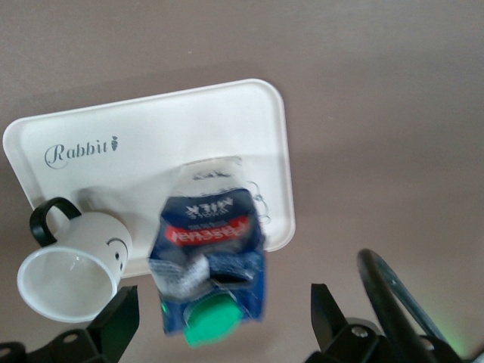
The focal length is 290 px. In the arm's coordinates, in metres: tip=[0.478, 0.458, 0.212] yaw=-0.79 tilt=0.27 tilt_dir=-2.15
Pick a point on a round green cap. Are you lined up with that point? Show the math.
Round green cap: pixel (215, 317)
Spot straight below the gripper: (224, 278)
Gap right in the image: about -0.006 m
Gap up in the image: about -0.019 m
Image right, in the arm's axes = (cos(yaw), sin(yaw)) = (cos(-0.79), sin(-0.79)) = (0.704, -0.710)
Image up, in the arm's axes = (-sin(yaw), cos(yaw)) = (0.710, 0.704)
Move = gap right * image right + gap up * image up = -0.006 * (0.704, -0.710) + (-0.019) * (0.710, 0.704) = (-0.018, -0.009) m
Target = tip + move = (0.478, 0.458) + (-0.018, -0.009) = (0.460, 0.449) m
Length of the move = sqrt((-0.018)^2 + (-0.009)^2) = 0.02012 m
Lined up (within 0.02 m)? 0.02012 >= 0.02, so no
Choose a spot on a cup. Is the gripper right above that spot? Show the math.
Cup: pixel (68, 280)
Spot straight below the gripper: (224, 278)
Gap right in the image: about -0.185 m
Gap up in the image: about -0.114 m
Image right, in the arm's axes = (cos(yaw), sin(yaw)) = (cos(-0.79), sin(-0.79)) = (0.704, -0.710)
Image up, in the arm's axes = (-sin(yaw), cos(yaw)) = (0.710, 0.704)
Move = gap right * image right + gap up * image up = -0.185 * (0.704, -0.710) + (-0.114) * (0.710, 0.704) = (-0.211, 0.051) m
Target = tip + move = (0.478, 0.458) + (-0.211, 0.051) = (0.267, 0.509) m
Length of the move = sqrt((-0.211)^2 + 0.051^2) = 0.217 m
Lined up (within 0.02 m)? 0.217 >= 0.02, so no
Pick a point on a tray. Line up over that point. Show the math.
Tray: pixel (111, 158)
Spot straight below the gripper: (224, 278)
Gap right in the image: about -0.129 m
Gap up in the image: about 0.018 m
Image right, in the arm's axes = (cos(yaw), sin(yaw)) = (cos(-0.79), sin(-0.79)) = (0.704, -0.710)
Image up, in the arm's axes = (-sin(yaw), cos(yaw)) = (0.710, 0.704)
Move = gap right * image right + gap up * image up = -0.129 * (0.704, -0.710) + 0.018 * (0.710, 0.704) = (-0.078, 0.104) m
Target = tip + move = (0.478, 0.458) + (-0.078, 0.104) = (0.400, 0.562) m
Length of the move = sqrt((-0.078)^2 + 0.104^2) = 0.130 m
Already lined up (within 0.02 m)? 0.130 >= 0.02, so no
